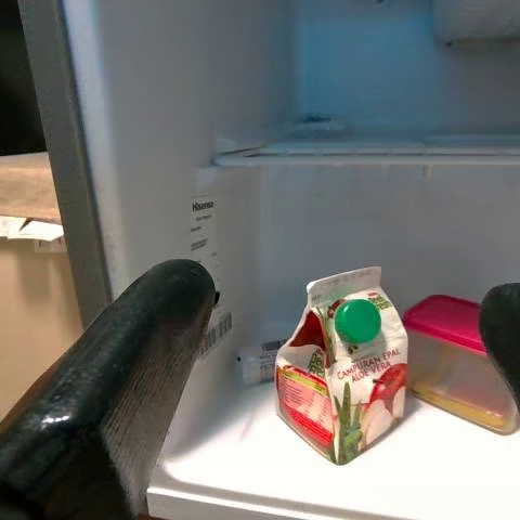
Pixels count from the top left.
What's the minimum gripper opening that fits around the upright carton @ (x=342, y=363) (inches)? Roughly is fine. around 4 in
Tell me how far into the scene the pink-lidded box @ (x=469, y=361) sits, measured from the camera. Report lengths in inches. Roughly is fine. around 12 in
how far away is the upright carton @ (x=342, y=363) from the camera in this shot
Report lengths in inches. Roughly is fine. around 11 in
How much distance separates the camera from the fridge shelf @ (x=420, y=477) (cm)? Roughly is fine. around 27 cm
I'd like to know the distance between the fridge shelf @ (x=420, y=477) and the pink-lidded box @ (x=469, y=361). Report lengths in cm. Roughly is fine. around 8 cm
